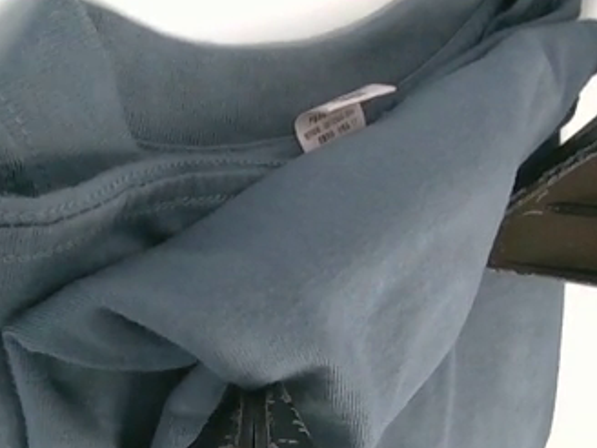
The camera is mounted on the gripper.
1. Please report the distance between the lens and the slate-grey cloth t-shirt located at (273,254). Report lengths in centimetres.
13.7 centimetres
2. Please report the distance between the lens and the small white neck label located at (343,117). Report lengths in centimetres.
19.1 centimetres
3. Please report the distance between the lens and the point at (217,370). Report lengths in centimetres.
12.4 centimetres
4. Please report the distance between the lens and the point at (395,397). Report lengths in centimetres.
17.6 centimetres
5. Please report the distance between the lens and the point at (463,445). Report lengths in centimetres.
25.7 centimetres
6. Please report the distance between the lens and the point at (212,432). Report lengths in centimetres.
10.7 centimetres
